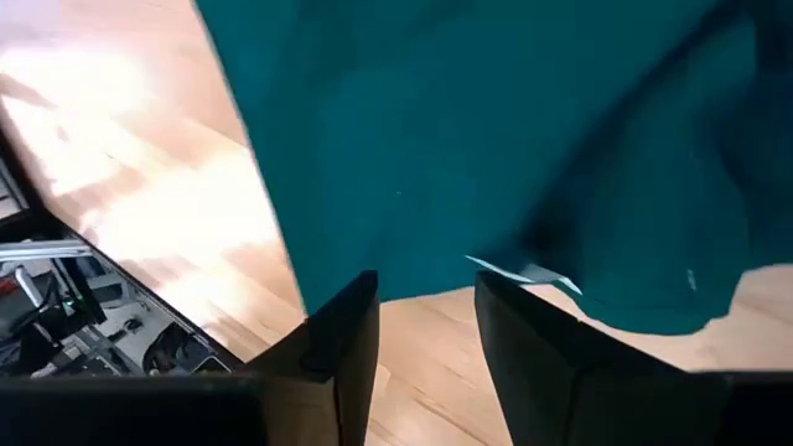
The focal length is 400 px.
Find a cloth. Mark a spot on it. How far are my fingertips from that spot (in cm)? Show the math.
Where the fingertips would meet: at (433, 290), depth ≈ 10.9 cm
Cloth: at (488, 130), depth ≈ 15.3 cm
Ahead = object depth − fingertip depth = 15.3 − 10.9 = 4.4 cm
Right of the fingertips ≈ 2.5 cm
Down from the fingertips ≈ -5.3 cm
Straight-line distance = √(ahead² + right² + down²) = √(4.4² + 2.5² + (-5.3)²) = 7.3 cm
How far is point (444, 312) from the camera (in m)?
0.240
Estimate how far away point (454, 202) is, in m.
0.175
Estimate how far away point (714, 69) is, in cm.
10.9
